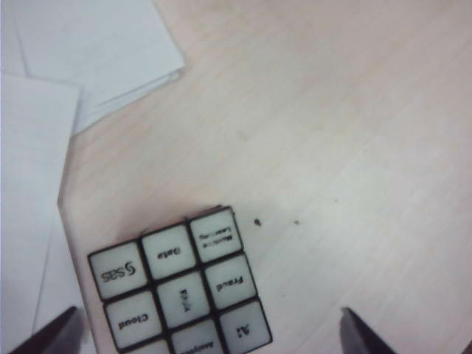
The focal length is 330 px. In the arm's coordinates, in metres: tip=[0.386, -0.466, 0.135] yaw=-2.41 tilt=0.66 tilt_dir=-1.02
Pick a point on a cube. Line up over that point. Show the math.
Cube: pixel (206, 324)
Where the gripper would land: (204, 287)
Offset right in the picture ≈ 0.001 m
Offset up in the picture ≈ -0.013 m
Picture right, in the arm's axes = (cos(yaw), sin(yaw)) = (cos(-2.41), sin(-2.41)) = (-0.744, -0.668)
Picture up, in the arm's axes = (-sin(yaw), cos(yaw)) = (0.668, -0.744)
Move = offset right · picture right + offset up · picture up = 0.001 · (-0.744, -0.668) + (-0.013) · (0.668, -0.744) = (-0.009, 0.009) m
Goal = tip + move = (0.386, -0.466) + (-0.009, 0.009) = (0.377, -0.457) m
Length of the move = √((-0.009)² + 0.009²) = 0.013 m
Lined up before the move (within 0.02 m)? 0.013 < 0.02, so yes
